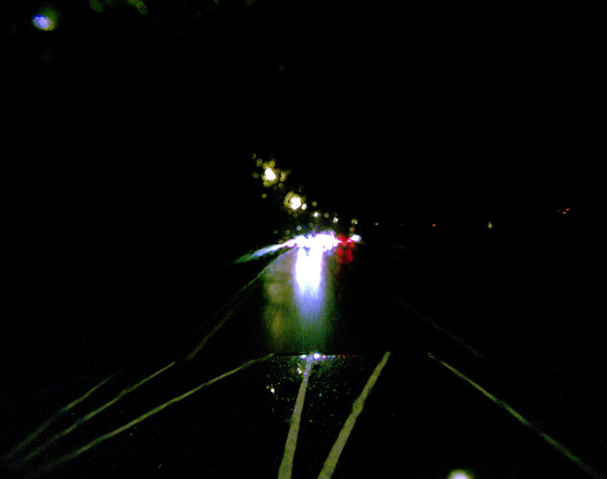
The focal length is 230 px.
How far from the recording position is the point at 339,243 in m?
25.9

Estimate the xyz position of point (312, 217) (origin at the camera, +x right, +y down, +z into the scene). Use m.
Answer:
(2.74, -6.65, 68.56)

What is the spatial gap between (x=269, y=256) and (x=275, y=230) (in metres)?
58.7

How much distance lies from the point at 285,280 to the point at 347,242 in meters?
18.1

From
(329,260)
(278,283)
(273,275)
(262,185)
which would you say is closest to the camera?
(278,283)

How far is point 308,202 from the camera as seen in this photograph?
42810 millimetres

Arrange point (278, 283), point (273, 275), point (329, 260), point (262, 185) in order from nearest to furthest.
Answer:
point (278, 283) < point (273, 275) < point (329, 260) < point (262, 185)

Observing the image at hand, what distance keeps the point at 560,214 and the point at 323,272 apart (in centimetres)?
1647

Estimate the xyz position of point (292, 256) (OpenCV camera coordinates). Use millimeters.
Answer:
(-877, 1351, 18000)

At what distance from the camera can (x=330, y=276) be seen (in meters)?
9.16

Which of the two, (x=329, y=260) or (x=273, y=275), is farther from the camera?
(x=329, y=260)

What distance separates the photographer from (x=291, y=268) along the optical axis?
37.9 ft

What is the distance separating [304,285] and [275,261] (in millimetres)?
6969

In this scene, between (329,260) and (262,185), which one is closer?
(329,260)

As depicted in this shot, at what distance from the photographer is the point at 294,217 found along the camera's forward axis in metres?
43.5

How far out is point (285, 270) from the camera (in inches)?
430

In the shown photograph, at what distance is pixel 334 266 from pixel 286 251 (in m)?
11.4

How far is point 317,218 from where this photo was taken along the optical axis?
68.8 metres

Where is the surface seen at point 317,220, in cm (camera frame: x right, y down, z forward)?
(424, -561, 6851)

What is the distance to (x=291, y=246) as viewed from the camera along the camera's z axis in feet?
106

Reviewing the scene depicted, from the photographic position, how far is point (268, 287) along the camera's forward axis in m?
7.53

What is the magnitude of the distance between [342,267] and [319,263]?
85.6 inches
